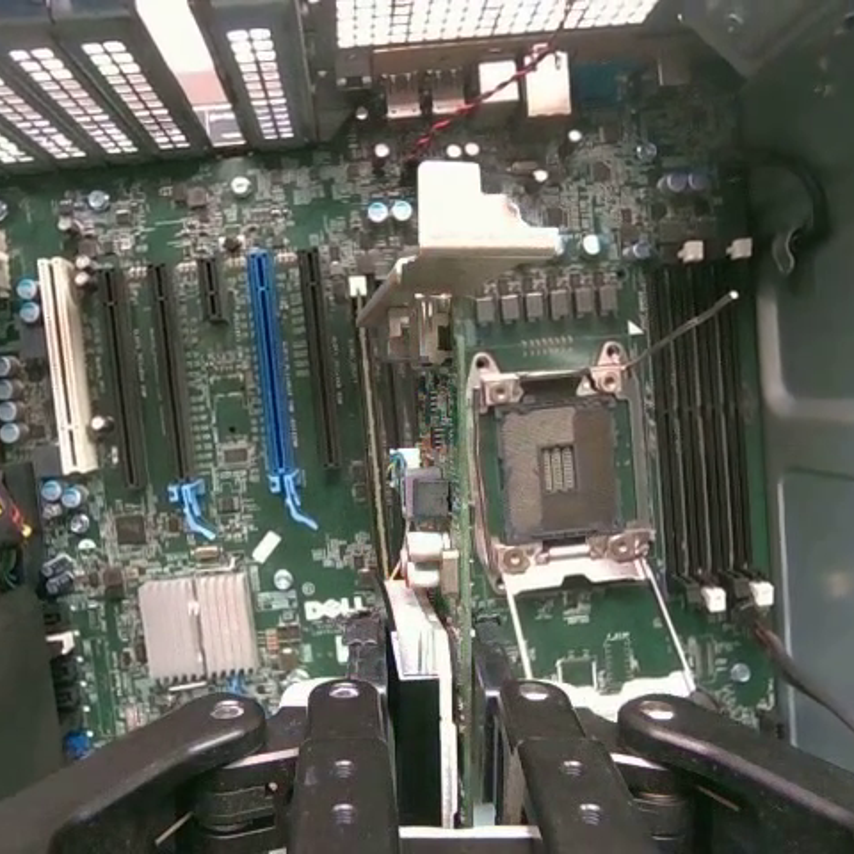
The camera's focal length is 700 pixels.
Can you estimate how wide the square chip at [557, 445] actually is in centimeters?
4.8
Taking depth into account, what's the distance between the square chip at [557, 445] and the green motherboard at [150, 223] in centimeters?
19.3
